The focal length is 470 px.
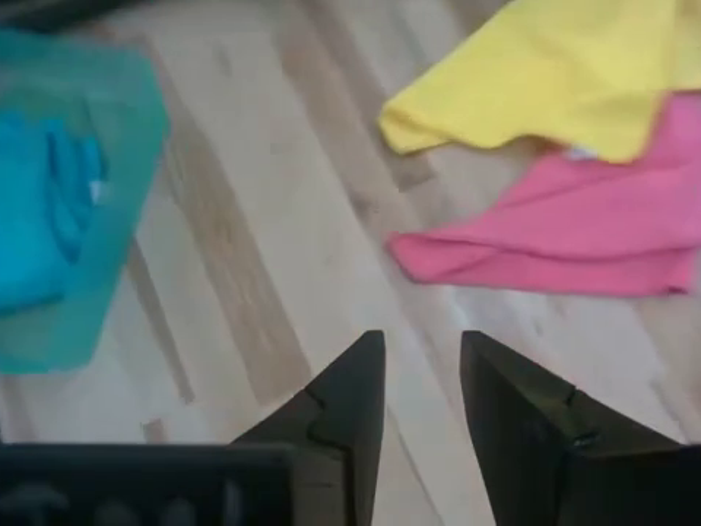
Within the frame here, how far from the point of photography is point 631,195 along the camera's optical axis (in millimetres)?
390

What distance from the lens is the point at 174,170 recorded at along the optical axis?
42.9 centimetres

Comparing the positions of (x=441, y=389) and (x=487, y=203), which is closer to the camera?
(x=441, y=389)

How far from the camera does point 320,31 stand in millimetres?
466

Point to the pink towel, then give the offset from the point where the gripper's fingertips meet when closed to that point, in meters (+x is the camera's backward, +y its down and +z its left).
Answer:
(595, 219), offset (-0.280, -0.055, -0.189)

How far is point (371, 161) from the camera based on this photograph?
0.427 m

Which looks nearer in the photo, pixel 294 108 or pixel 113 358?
pixel 113 358

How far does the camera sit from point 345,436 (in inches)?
2.40

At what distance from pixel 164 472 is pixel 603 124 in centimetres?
45.8

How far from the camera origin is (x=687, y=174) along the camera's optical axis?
0.392 m

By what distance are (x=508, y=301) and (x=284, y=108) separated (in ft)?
0.871

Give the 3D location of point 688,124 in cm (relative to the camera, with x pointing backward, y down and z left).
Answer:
(-41.9, -12.8, -31.2)

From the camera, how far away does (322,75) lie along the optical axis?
452mm

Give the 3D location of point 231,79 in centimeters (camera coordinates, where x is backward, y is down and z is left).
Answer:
(-45.3, -17.2, 11.1)

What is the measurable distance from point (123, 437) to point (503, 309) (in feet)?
1.031

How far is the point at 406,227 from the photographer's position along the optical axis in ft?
1.343

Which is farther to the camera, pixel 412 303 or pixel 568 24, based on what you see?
pixel 568 24

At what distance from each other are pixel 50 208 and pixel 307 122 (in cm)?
22.9
